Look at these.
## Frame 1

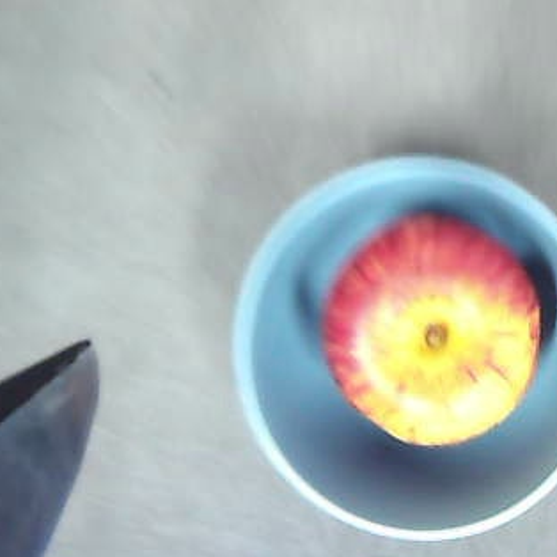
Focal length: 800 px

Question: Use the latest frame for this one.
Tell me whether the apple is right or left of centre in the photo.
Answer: Right.

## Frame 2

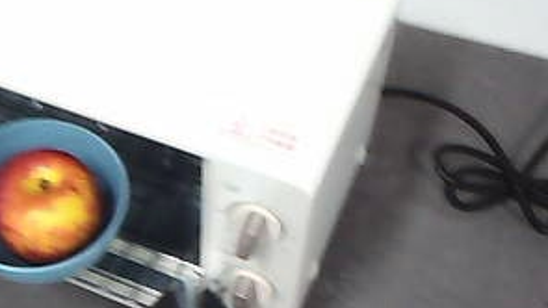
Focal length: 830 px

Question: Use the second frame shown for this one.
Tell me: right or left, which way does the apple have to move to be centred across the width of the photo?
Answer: Right.

